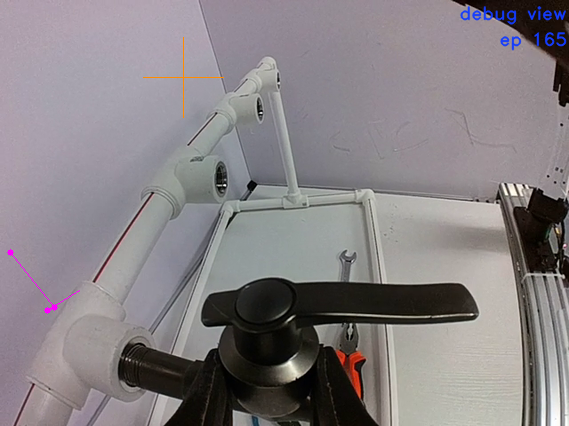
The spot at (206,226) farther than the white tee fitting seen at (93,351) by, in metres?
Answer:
approximately 0.674 m
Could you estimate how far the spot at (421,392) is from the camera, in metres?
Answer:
approximately 0.372 m
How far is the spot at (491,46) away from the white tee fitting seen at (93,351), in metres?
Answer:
approximately 0.777 m
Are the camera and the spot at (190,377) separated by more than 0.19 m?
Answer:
no
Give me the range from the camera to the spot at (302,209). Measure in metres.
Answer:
approximately 0.790 m
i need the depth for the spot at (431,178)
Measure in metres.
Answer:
approximately 0.733 m
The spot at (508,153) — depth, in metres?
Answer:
approximately 0.597 m
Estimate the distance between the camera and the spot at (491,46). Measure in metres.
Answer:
approximately 0.474 m
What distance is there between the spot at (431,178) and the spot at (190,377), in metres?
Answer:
approximately 0.785 m
